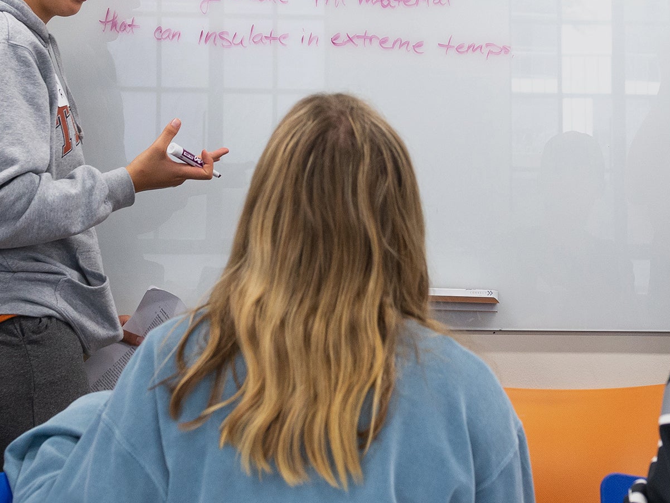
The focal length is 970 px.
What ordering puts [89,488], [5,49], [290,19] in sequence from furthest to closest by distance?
[290,19], [5,49], [89,488]

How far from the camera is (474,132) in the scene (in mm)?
2232

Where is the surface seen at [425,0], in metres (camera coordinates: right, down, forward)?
(0.21, -0.58, 2.20)

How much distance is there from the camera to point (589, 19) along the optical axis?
2.21 meters

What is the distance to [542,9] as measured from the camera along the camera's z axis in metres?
2.21

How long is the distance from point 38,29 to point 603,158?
4.20ft

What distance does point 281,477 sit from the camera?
1033mm

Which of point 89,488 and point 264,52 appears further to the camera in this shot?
point 264,52

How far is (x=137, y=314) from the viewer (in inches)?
85.3

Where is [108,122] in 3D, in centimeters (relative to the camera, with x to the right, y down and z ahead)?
(-53, -30, 226)

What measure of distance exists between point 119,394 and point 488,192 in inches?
53.5

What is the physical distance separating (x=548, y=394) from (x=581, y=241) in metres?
0.54

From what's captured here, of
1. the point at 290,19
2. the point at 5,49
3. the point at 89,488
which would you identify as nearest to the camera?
the point at 89,488

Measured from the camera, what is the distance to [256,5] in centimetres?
221

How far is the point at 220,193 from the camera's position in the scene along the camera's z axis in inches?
89.6

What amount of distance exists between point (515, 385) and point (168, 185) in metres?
0.91

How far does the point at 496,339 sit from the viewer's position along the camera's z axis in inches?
89.1

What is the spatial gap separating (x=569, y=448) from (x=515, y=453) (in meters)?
0.71

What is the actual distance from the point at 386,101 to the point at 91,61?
695 millimetres

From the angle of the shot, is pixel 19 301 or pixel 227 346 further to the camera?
pixel 19 301

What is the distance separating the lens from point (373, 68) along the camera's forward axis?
2220mm

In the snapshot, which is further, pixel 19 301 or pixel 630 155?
pixel 630 155

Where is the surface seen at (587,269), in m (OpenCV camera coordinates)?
(0.58, 0.04, 2.25)
